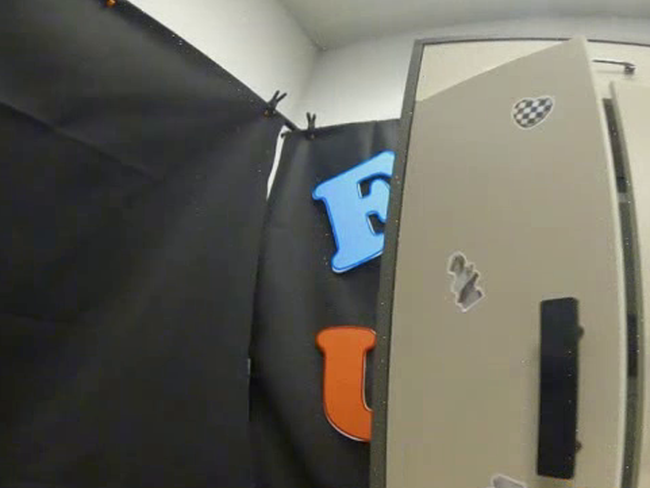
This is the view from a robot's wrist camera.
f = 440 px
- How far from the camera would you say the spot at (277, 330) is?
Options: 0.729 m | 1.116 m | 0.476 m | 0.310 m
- 1.116 m
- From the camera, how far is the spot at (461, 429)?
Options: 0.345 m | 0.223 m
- 0.345 m
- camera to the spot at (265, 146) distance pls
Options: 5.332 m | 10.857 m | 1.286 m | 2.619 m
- 1.286 m
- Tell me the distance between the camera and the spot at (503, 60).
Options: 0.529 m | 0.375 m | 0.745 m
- 0.529 m
